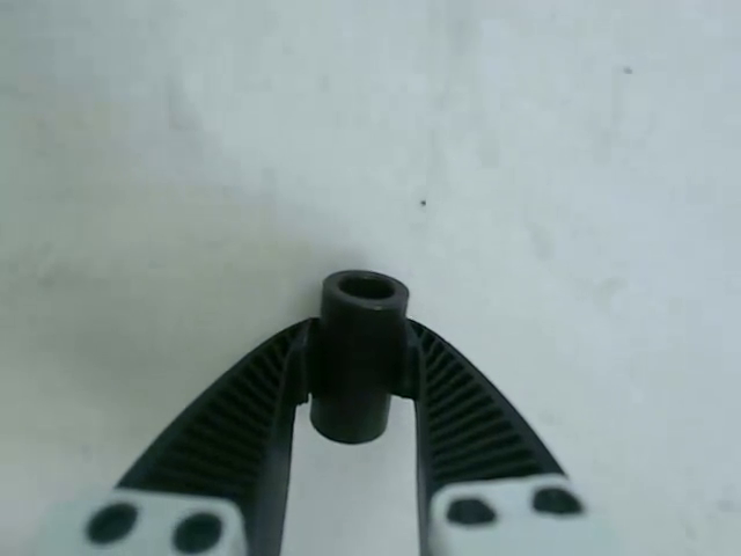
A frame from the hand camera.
Where along the depth axis is the black sleeve located at (x=356, y=371), counting from the camera? Use cm. No need to be exact.
=> Depth: 11cm.
Can u tell how long the black sleeve located at (x=356, y=371) is
Use cm. No need to be exact.
=> Roughly 4cm at its longest.
